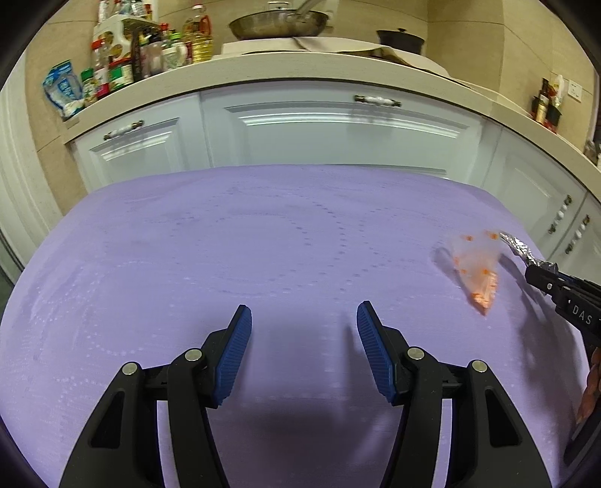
[request] Need the camera-distance difference: the spot at pixel (405, 196) minus the spot at pixel (125, 333). Answer in a sentence.
[reply] That's about 12.5 cm.
[request] The counter at (263, 64) vs the spot at pixel (268, 98): is the first one farther from the camera?
[reply] No
[request] ok so the spot at pixel (203, 280) and the spot at pixel (254, 80), which one is further away from the camera in this shot
Answer in a sentence.
[reply] The spot at pixel (254, 80) sits farther back.
[request] Please estimate how far the spot at pixel (268, 98) lies from the counter at (263, 64). Answer in a sentence.
[reply] It comes to 8.2 cm.
[request] Straight-line distance, the spot at pixel (254, 80) to the spot at pixel (125, 333)? Tell me briefly.
[reply] ~47.7 cm
[request] Find the depth of the spot at pixel (287, 260). Tell me briefly.
[reply] About 18.0 cm.
[request] I'm checking: the spot at pixel (134, 323) further than 8 cm from the camera?
[reply] Yes
